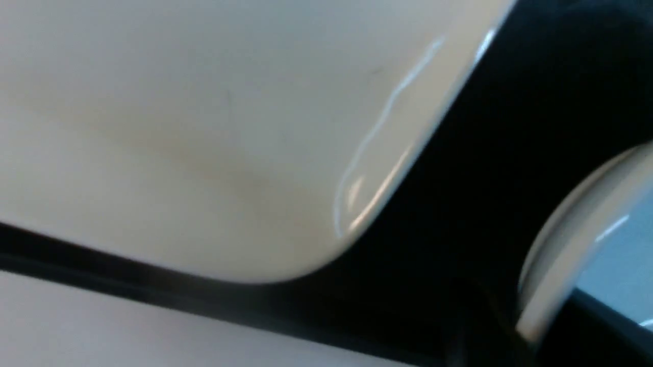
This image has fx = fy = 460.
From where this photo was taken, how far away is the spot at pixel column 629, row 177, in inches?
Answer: 5.1 in.
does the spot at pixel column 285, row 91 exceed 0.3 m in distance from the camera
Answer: No.
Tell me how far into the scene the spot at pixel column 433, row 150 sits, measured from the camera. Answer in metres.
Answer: 0.128 m.
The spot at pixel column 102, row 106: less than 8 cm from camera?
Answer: No.
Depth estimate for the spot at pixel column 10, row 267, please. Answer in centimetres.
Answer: 13.0 cm.
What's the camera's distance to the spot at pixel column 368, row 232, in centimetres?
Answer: 13.6 cm.
